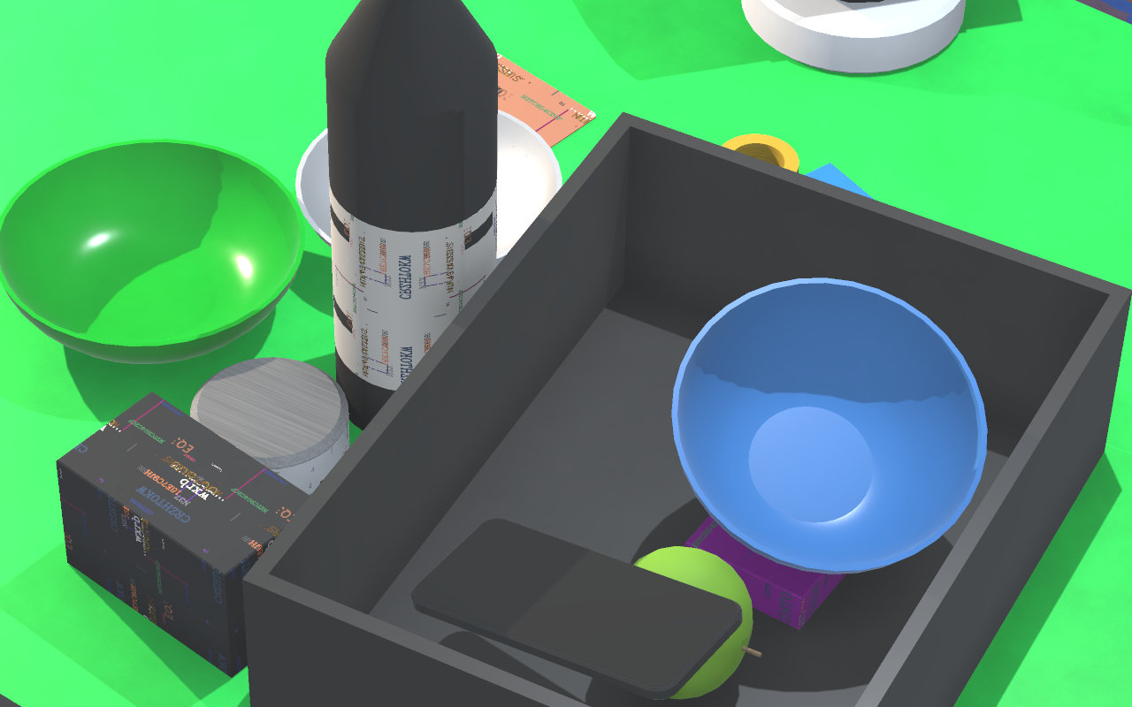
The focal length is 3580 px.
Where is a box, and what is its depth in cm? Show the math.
Location: (172, 523)
Endpoints: (125, 602), (231, 443)
Size in pixels = √((231 - 125)² + (602 - 443)²) = 191 px
Actual size ≈ 10.2 cm
Distance from the camera = focal length · actual size / size in pixels = 3580 · 10.2 / 191 = 191.2 cm
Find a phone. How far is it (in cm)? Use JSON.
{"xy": [577, 608], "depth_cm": 175.2}
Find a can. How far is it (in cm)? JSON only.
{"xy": [279, 416], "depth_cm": 191.3}
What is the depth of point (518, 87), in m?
2.17
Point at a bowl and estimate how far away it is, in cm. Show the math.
Location: (829, 425)
Endpoints: (685, 473), (973, 376)
Size in pixels = √((973 - 685)² + (473 - 376)²) = 304 px
Actual size ≈ 15.9 cm
Distance from the camera = focal length · actual size / size in pixels = 3580 · 15.9 / 304 = 187.2 cm
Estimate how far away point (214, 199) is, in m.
2.06
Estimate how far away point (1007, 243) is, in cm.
207.8
